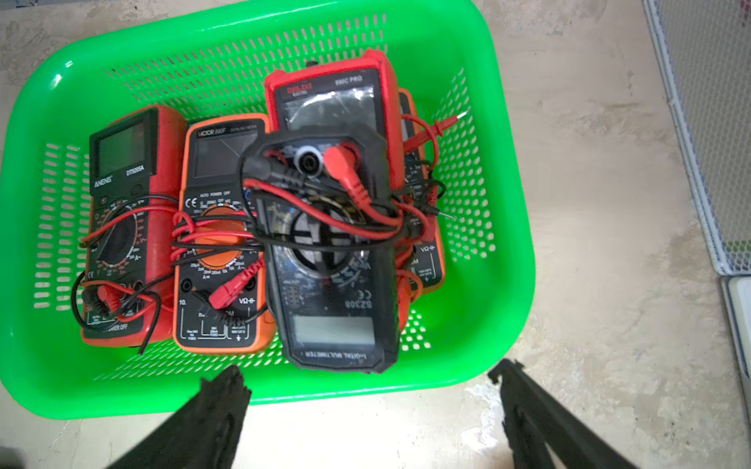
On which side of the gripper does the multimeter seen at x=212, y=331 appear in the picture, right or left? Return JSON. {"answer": "left"}
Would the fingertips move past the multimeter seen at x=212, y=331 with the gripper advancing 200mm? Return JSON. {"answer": true}
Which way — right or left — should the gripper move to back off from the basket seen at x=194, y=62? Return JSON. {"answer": "right"}
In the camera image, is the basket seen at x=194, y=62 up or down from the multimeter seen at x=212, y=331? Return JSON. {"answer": "up"}
